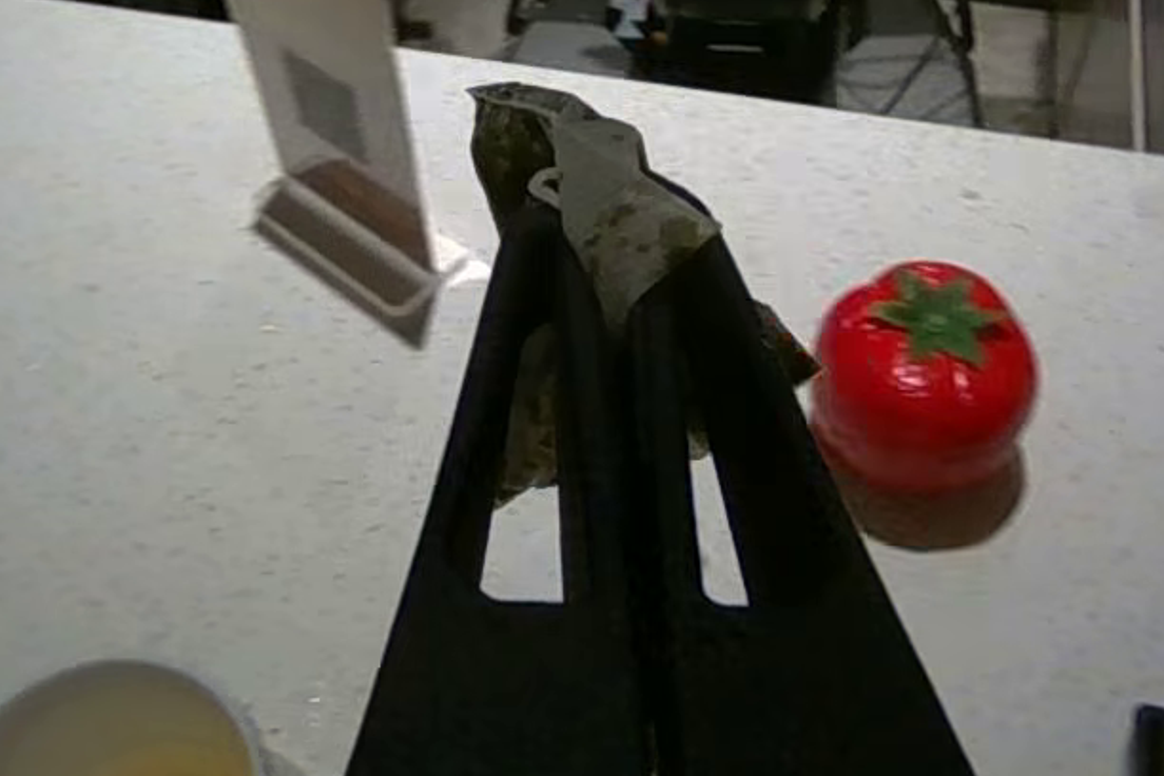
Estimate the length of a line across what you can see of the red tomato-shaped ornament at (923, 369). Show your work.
Real span ≈ 8.2 cm
Opposite edges: (918, 497), (929, 261)
Span in the image = √((929 - 918)² + (497 - 261)²) = 236 px
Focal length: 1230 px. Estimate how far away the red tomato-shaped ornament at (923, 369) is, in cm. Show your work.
Depth = focal length · real span / span in the image = 1230 · 8.2 / 236 = 42.7 cm
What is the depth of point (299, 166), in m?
0.552
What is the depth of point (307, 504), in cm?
46.8
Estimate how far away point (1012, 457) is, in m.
0.451
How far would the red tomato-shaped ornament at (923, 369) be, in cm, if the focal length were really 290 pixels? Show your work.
Depth = focal length · real span / span in the image = 290 · 8.2 / 236 = 10.1 cm
